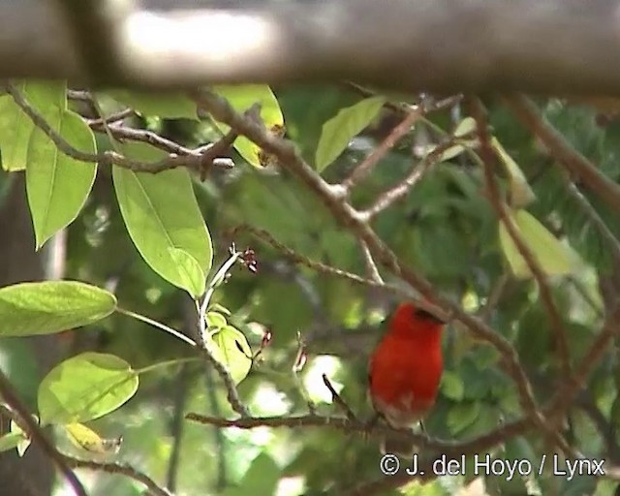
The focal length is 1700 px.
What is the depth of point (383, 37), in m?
0.683
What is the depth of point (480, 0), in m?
0.697
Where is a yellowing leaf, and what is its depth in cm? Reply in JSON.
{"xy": [537, 245], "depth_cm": 122.5}
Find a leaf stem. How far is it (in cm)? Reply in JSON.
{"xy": [157, 325], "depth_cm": 128.7}
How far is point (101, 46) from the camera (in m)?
0.699
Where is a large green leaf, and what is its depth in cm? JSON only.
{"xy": [165, 221], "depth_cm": 119.7}
